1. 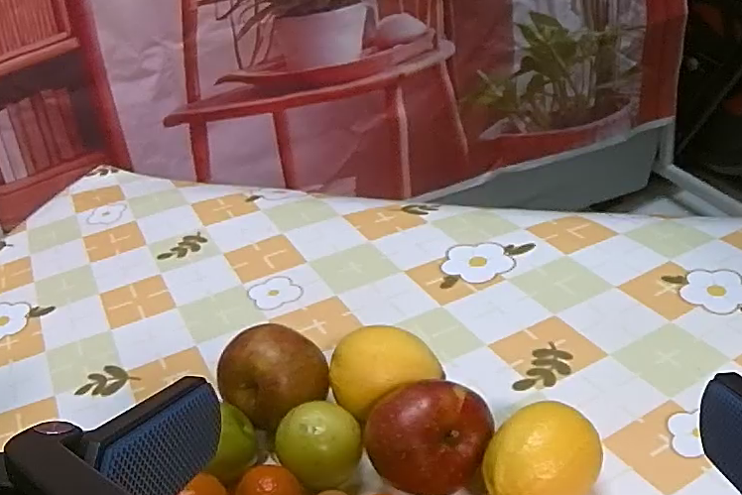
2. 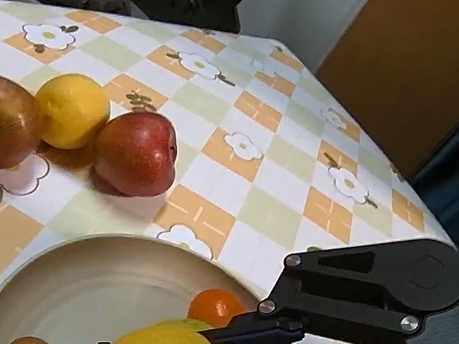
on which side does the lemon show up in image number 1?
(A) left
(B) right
(B)
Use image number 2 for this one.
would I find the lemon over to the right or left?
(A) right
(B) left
(B)
